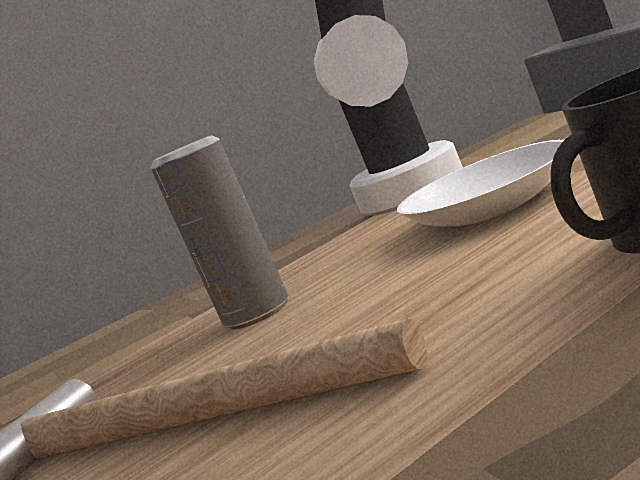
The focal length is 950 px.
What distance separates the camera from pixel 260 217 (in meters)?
4.132

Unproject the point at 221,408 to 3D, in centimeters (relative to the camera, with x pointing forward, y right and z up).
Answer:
(50.1, -5.2, -8.8)

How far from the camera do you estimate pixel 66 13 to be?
3.995 m

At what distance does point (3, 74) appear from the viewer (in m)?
4.067

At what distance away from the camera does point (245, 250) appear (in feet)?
2.206

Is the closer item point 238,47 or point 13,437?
point 13,437

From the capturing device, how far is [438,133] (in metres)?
4.006

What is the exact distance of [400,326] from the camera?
0.452m

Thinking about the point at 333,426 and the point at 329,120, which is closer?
the point at 333,426

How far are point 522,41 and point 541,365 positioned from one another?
3.678 metres

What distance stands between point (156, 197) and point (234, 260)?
3.537m

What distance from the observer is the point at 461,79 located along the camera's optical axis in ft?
12.967

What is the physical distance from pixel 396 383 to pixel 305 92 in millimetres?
3616

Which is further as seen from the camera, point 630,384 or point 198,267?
point 198,267

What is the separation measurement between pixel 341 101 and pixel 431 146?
9.8 centimetres

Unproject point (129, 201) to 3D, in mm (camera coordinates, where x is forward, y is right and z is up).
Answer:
(4153, -829, 167)

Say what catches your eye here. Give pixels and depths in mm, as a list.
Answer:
- bowl (480, 183): 770 mm
- mug (603, 161): 481 mm

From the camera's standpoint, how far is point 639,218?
1.572ft
